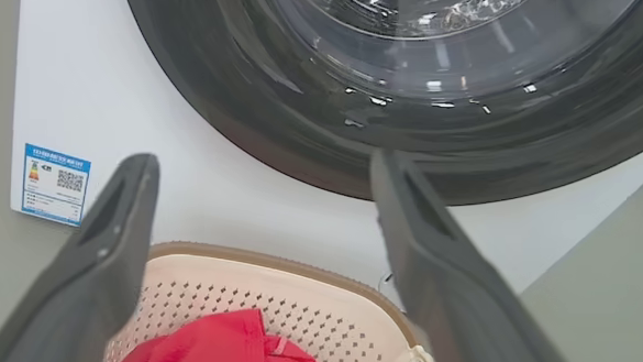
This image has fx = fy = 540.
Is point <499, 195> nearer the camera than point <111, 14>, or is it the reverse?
point <111, 14>
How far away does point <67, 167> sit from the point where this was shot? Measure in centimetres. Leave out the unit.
56.4
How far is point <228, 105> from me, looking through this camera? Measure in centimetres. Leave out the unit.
46.0
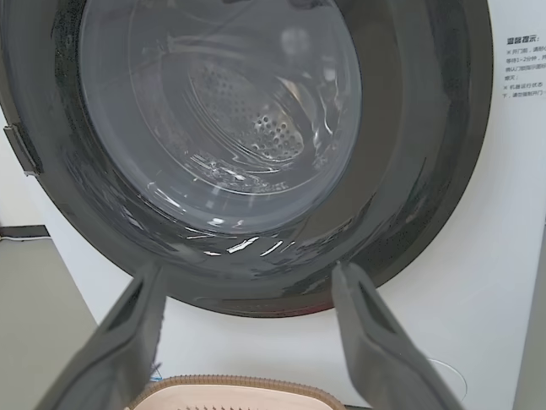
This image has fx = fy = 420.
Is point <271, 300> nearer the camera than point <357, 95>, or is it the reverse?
point <357, 95>
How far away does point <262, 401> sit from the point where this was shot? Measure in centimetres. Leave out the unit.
51.6
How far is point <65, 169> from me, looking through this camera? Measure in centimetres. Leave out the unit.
48.8
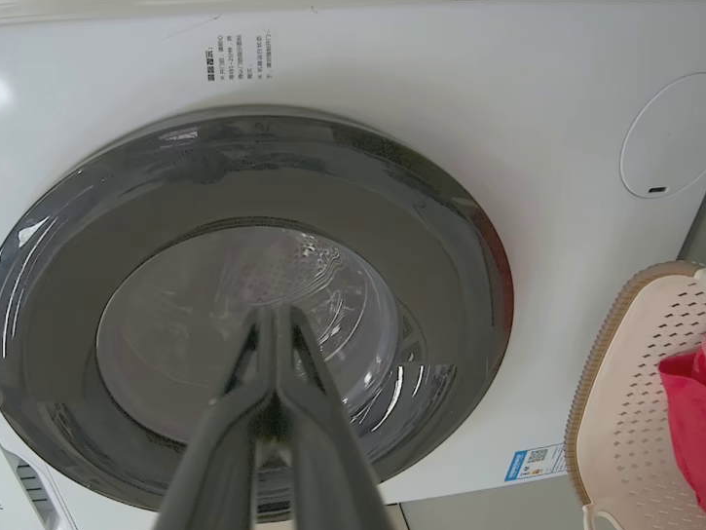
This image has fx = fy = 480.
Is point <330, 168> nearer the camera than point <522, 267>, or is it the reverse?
point <330, 168>
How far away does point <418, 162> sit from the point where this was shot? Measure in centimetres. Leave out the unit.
38.0
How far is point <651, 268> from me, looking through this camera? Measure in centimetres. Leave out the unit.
43.3
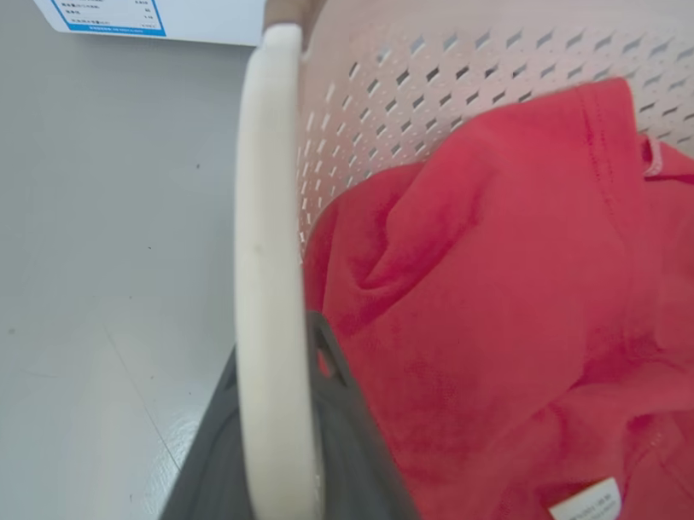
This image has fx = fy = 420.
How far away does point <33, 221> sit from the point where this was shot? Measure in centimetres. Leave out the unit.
23.5
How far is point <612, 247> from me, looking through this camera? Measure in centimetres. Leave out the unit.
18.6
